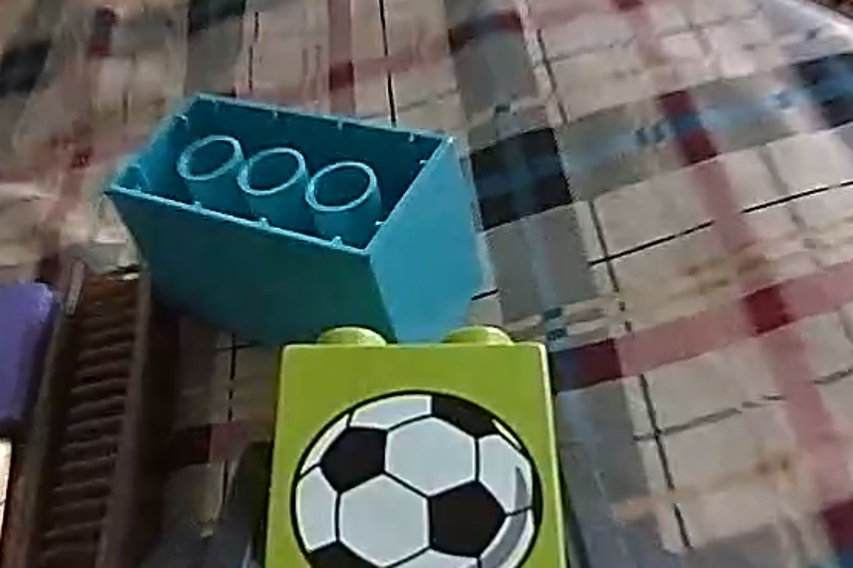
> What 3D move in camera directions (left/right, up/down, forward/back) takes the teal block @ (296,233) to the position of the dark comb @ (91,428)?
a. 4.3 centimetres to the left, 3.8 centimetres down and 1.5 centimetres forward b. 4.3 centimetres to the right, 3.8 centimetres up and 1.5 centimetres forward c. 4.3 centimetres to the left, 3.8 centimetres up and 1.5 centimetres forward d. 4.3 centimetres to the right, 3.8 centimetres down and 1.5 centimetres forward
a
> Is the teal block @ (296,233) narrow enough to fit between gripper fingers that open to 3.3 centimetres?
a. No b. Yes
a
> Moving the teal block @ (296,233) toward the green block @ (414,521): up or down, as seen in the picture?
a. up b. down
b
> right or left: where does the dark comb have to go to get to the green block @ (414,521)?
a. left b. right
b
> If someone dragged the green block @ (414,521) to the teal block @ (296,233), would that drag bring the object closer to the camera or farther from it?
a. farther b. closer
a
